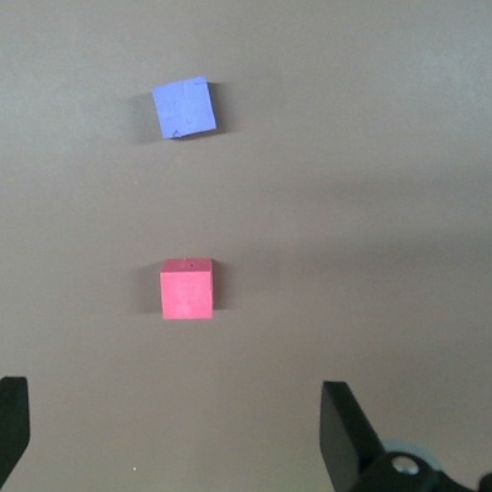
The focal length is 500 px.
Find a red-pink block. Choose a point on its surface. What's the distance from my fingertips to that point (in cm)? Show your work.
Where the fingertips would meet: pixel (175, 409), depth ≈ 16.4 cm
Red-pink block: pixel (186, 279), depth ≈ 59.0 cm
Ahead = object depth - fingertip depth = 59.0 - 16.4 = 42.6 cm
Right of the fingertips ≈ -1.3 cm
Down from the fingertips ≈ 0.6 cm
Straight-line distance = √(ahead² + right² + down²) = √(42.6² + (-1.3)² + 0.6²) = 42.6 cm
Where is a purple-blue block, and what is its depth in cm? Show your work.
Position in the image: (183, 101)
Opposite edges: (158, 113), (211, 102)
Span in pixels = √((211 - 158)² + (113 - 102)²) = 54 px
Real span ≈ 6.0 cm
Distance from the camera = focal length × real span / span in pixels = 500 × 6.0 / 54 = 55.6 cm
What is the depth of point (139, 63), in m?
0.604
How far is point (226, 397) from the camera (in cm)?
67.7
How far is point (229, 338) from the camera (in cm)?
66.2
